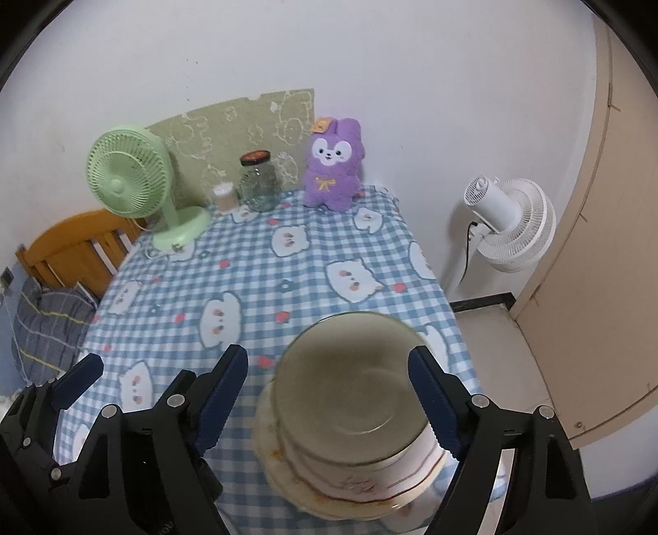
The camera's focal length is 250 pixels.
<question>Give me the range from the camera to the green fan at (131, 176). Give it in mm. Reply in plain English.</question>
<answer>Seen from the camera, the green fan at (131, 176) lies at a depth of 335 millimeters.</answer>
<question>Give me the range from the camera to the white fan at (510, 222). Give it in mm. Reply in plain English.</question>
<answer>Seen from the camera, the white fan at (510, 222) lies at a depth of 537 millimeters.</answer>
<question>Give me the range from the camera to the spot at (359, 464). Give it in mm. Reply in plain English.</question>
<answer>Seen from the camera, the spot at (359, 464) lies at a depth of 136 millimeters.</answer>
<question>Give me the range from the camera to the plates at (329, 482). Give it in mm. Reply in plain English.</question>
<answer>Seen from the camera, the plates at (329, 482) lies at a depth of 184 millimeters.</answer>
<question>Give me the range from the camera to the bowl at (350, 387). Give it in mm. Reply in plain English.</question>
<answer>Seen from the camera, the bowl at (350, 387) lies at a depth of 212 millimeters.</answer>
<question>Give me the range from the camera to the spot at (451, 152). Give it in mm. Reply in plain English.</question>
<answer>Seen from the camera, the spot at (451, 152) lies at a depth of 601 millimeters.</answer>
